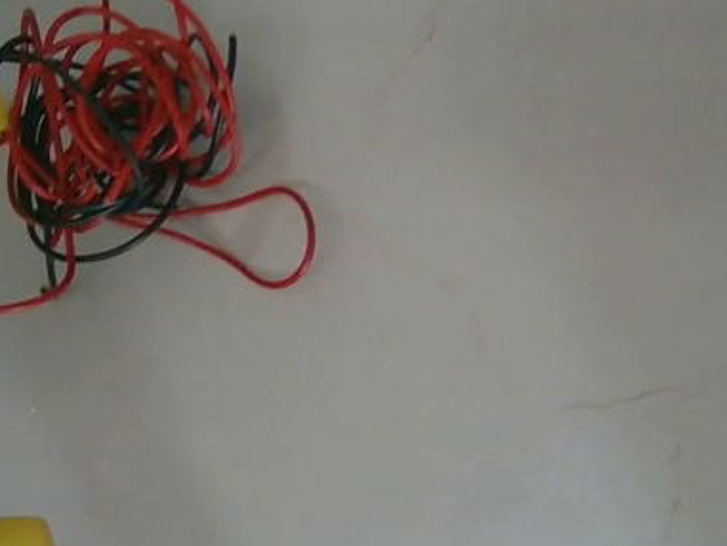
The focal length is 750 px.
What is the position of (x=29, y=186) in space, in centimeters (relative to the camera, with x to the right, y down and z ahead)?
(-14.4, -3.7, 32.8)

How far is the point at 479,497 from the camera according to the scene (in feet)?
0.841

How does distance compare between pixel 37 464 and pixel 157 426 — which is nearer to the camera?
pixel 157 426

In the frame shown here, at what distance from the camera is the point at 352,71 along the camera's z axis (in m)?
0.304

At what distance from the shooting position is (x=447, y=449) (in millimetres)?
265

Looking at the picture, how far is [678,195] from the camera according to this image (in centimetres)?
23.6

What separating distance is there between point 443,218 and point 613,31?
86mm

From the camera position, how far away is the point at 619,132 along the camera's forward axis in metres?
0.248

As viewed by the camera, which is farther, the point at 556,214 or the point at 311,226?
the point at 311,226

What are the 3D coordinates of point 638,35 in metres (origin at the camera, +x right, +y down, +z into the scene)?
(0.092, -0.079, 0.249)

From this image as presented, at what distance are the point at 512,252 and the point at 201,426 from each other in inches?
6.03

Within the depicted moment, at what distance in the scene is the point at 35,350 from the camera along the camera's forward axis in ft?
1.241

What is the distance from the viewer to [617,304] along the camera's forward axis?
242mm

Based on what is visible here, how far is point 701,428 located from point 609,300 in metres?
0.048

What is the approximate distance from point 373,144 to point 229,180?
0.071m

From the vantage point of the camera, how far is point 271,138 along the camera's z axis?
12.61 inches

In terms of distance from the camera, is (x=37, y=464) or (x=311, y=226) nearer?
(x=311, y=226)
